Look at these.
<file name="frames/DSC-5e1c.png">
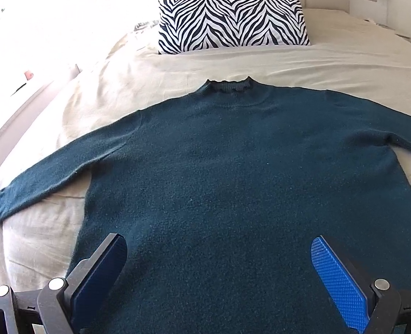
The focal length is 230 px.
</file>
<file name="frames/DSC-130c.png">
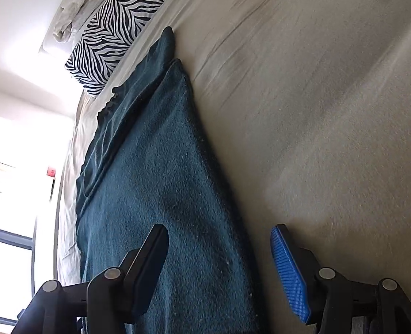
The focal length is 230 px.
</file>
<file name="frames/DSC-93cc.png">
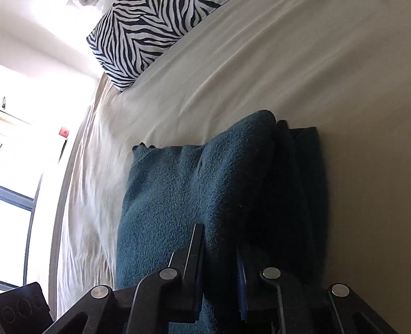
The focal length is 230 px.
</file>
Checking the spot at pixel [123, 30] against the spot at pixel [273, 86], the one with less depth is the spot at pixel [273, 86].
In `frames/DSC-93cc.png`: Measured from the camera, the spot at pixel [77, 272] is 49.4 centimeters away.
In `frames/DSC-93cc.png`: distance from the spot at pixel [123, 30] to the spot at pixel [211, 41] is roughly 37.2 centimeters
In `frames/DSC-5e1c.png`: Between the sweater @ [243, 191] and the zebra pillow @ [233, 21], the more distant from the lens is the zebra pillow.
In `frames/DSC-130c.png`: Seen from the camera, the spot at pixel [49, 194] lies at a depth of 247.1 centimeters.
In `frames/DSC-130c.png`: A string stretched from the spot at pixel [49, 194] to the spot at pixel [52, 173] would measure 28.8 centimeters.
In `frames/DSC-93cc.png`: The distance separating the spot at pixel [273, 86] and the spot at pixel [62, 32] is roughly 226.9 centimeters.
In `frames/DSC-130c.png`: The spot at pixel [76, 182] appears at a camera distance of 65.7 centimeters.
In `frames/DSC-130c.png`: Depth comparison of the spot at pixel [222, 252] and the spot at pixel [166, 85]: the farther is the spot at pixel [166, 85].
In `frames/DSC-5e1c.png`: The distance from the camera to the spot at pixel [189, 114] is 43.7 centimeters.
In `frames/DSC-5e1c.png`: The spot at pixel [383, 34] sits 68.5 centimeters from the camera.
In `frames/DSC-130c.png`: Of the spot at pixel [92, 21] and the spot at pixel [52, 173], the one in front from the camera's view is the spot at pixel [92, 21].
